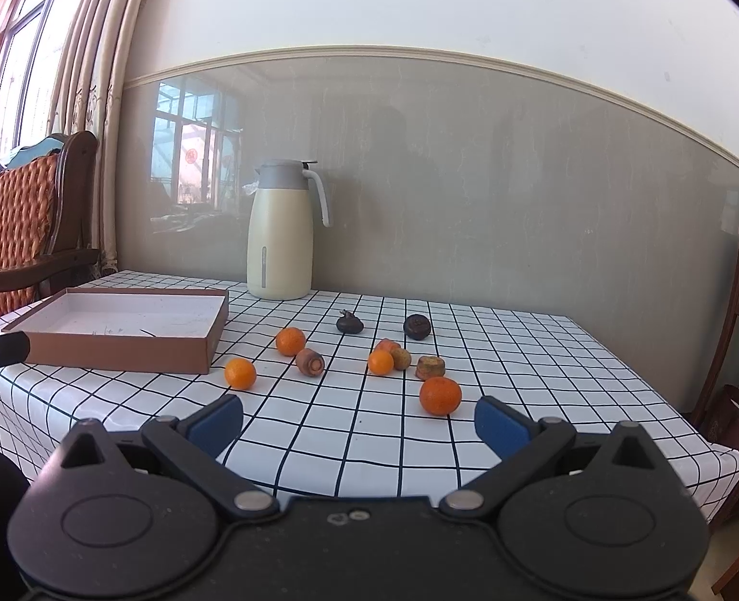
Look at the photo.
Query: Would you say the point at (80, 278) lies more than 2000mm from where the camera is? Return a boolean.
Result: false
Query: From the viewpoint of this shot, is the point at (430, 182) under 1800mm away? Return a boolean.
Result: true
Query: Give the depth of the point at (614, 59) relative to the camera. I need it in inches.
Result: The depth is 23.6in.
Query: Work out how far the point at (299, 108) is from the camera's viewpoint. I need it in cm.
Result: It's 72.2cm away.
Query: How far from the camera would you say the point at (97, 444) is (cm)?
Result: The point at (97, 444) sits about 6.1cm away.
